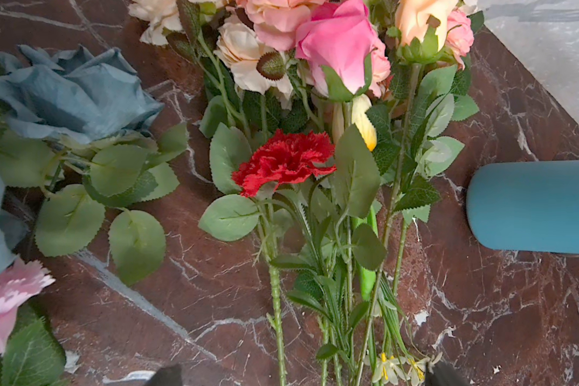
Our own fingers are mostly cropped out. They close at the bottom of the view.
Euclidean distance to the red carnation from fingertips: 6 in
